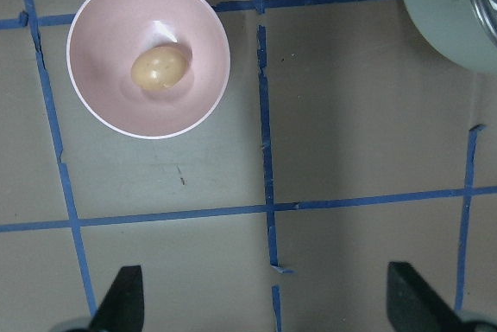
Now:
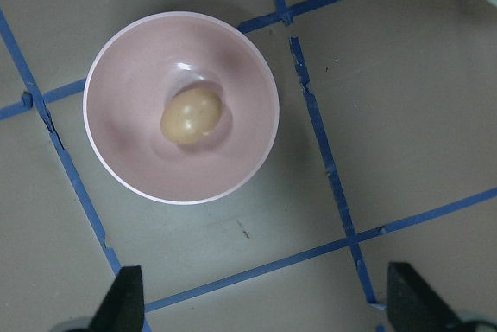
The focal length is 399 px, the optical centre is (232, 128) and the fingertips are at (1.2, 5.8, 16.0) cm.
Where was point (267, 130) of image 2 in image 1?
[217, 96]
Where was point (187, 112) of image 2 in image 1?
[156, 64]
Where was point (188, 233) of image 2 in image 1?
[133, 167]
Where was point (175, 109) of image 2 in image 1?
[146, 59]
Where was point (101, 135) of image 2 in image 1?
[78, 64]
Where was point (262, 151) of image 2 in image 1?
[208, 110]
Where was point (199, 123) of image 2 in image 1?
[163, 76]
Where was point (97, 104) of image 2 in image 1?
[81, 37]
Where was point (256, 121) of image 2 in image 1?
[211, 87]
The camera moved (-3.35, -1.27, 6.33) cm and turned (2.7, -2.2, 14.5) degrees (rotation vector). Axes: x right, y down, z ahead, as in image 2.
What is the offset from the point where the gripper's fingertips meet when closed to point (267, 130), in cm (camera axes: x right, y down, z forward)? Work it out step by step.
In image 1: (217, 96)
Lens distortion: small
Corrected for the turn = (217, 96) rotated by (-2.7, 2.2, -14.5) degrees = (227, 118)
Parallax in x = 227 - 267 = -40 px
Pixels from centre = 227 - 232 = -5 px
Depth = (focal length * move right - pixels from centre * move ahead) / parallax = (399 * (-3.35) - (-5) * 6.33) / (-40) = (-1336.65 - (-31.65)) / (-40) = -1305 / (-40) = 32.6 cm
Right of the camera = (x - centre x) * depth / focal length = (267 - 232) * 32.6 / 399 = 2.9 cm
Down from the camera = (y - centre y) * depth / focal length = (130 - 128) * 32.6 / 399 = 0.2 cm
From the fingertips = (right, down, depth) - fingertips = (2.9, 0.2, 32.6) - (1.2, 5.8, 16.0) = (1.7, -5.6, 16.6) cm
If I closed now, would that point be between the fingertips? no
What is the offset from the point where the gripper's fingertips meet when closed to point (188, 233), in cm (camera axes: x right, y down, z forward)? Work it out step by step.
In image 1: (133, 167)
Lens distortion: small
Corrected for the turn = (133, 167) rotated by (-2.7, 2.2, -14.5) degrees = (164, 207)
Parallax in y = 207 - 233 = -26 px
Pixels from centre = 207 - 128 = 79 px
Depth = (focal length * move down - pixels from centre * move ahead) / parallax = (399 * (-1.27) - 79 * 6.33) / (-26) = (-506.73 - 500.07) / (-26) = -1006.8 / (-26) = 38.7 cm
Right of the camera = (x - centre x) * depth / focal length = (188 - 232) * 38.7 / 399 = -4.3 cm
Down from the camera = (y - centre y) * depth / focal length = (233 - 128) * 38.7 / 399 = 10.2 cm
From the fingertips = (right, down, depth) - fingertips = (-4.3, 10.2, 38.7) - (1.2, 5.8, 16.0) = (-5.5, 4.4, 22.7) cm
If I closed now, would that point be between the fingertips? no
